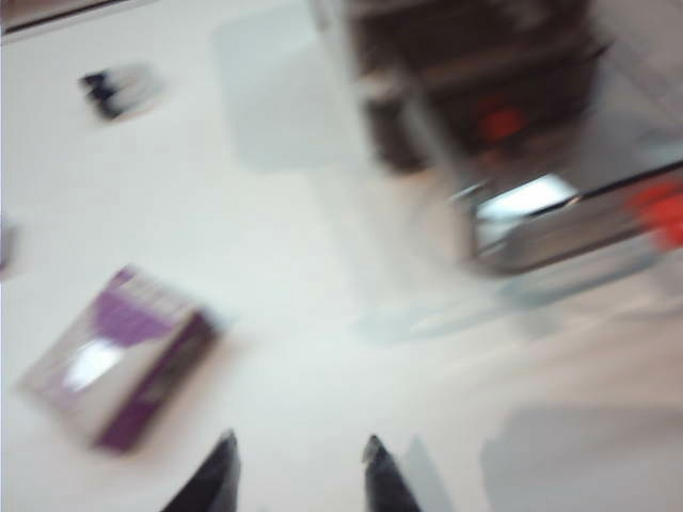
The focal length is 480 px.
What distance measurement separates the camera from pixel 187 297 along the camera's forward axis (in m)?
0.268

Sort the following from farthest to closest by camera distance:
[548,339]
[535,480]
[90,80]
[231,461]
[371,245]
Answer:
[90,80] → [371,245] → [548,339] → [535,480] → [231,461]

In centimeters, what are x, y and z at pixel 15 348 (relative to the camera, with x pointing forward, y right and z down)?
(26.7, -18.4, 5.0)

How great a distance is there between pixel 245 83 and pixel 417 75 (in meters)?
0.182

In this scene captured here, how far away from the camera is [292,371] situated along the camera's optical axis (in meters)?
0.233

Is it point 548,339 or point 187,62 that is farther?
point 187,62

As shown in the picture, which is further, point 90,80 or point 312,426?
point 90,80

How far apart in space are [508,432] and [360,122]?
8.49 inches

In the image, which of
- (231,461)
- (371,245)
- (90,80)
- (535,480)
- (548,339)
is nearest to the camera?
(231,461)

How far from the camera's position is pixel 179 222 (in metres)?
0.301

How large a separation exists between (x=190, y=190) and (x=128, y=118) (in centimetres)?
10.4

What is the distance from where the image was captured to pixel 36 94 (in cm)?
40.9

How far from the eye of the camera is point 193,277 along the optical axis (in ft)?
0.902

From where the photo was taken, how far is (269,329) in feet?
0.816

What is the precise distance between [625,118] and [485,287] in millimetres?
147

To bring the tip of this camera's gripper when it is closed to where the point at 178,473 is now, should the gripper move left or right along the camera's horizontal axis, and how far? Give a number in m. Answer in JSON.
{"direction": "left", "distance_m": 0.067}

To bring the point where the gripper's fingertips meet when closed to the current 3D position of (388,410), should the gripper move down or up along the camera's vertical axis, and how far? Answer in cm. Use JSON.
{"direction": "down", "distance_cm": 3.0}

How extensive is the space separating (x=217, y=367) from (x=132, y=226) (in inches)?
4.74

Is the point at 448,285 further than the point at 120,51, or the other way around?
the point at 120,51

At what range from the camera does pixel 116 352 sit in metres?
0.219

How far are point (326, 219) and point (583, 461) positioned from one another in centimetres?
17.4

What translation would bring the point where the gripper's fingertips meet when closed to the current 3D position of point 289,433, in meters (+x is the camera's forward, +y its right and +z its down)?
(0.122, -0.018, 0.041)

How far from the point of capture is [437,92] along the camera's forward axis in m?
0.239

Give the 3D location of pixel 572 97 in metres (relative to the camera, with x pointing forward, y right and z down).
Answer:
(0.265, 0.121, -0.087)

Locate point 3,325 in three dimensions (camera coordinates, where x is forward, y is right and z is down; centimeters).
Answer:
(27.7, -19.8, 3.9)

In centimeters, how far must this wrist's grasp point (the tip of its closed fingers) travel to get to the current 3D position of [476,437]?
13.0

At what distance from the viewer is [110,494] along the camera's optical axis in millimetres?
215
